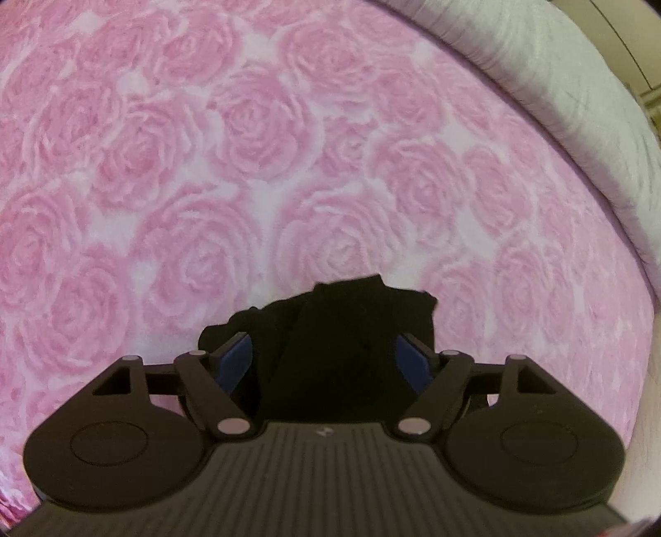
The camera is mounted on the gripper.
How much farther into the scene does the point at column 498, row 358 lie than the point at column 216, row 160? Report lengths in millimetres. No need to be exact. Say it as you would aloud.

Eighty-five millimetres

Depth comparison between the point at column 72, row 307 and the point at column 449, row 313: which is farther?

The point at column 449, row 313

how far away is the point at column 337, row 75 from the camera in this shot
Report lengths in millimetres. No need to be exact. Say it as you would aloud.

Three hundred fourteen millimetres

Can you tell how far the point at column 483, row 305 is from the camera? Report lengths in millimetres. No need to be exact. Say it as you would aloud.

Three hundred forty-nine millimetres

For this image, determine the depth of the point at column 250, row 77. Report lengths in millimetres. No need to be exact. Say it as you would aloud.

Two hundred eighty-one millimetres

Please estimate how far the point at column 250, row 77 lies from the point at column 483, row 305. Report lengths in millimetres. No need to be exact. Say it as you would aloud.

Three hundred seventy-seven millimetres

